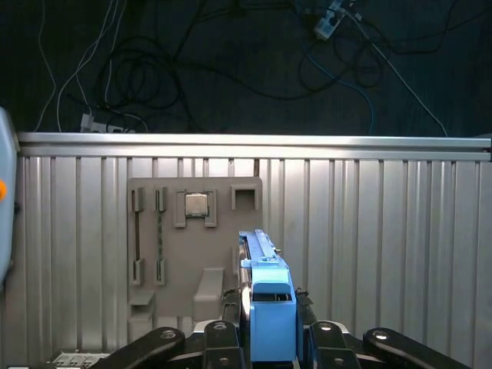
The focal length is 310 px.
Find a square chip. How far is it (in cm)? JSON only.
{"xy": [197, 205], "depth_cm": 45.5}
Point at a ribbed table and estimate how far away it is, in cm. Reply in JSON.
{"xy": [384, 231], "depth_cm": 48.3}
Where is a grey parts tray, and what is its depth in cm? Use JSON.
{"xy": [173, 260], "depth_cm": 46.8}
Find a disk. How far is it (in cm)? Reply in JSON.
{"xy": [257, 250], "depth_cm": 18.6}
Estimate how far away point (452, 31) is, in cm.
131.4
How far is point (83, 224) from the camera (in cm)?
46.9
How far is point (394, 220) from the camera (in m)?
0.483
